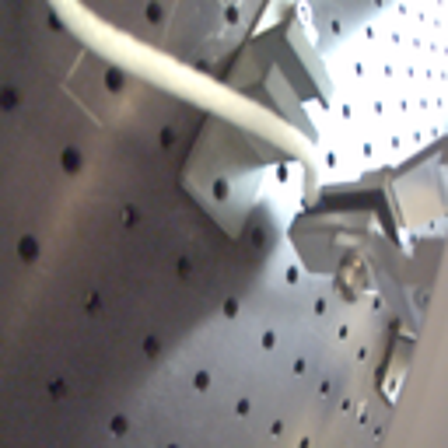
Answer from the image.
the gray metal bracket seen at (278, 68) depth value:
11 cm
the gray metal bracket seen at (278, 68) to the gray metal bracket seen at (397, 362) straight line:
18 cm
